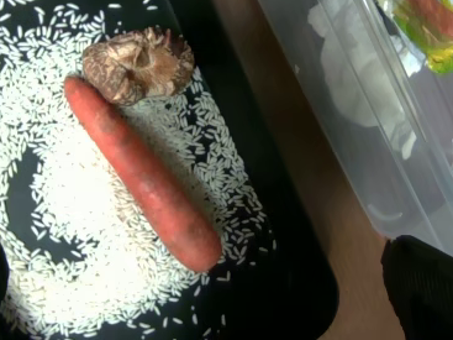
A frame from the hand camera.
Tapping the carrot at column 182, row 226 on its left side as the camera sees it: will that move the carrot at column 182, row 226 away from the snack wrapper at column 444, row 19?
no
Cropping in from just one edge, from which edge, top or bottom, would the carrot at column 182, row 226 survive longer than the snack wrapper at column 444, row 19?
top
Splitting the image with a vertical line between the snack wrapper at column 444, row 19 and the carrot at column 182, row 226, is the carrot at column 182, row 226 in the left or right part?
left
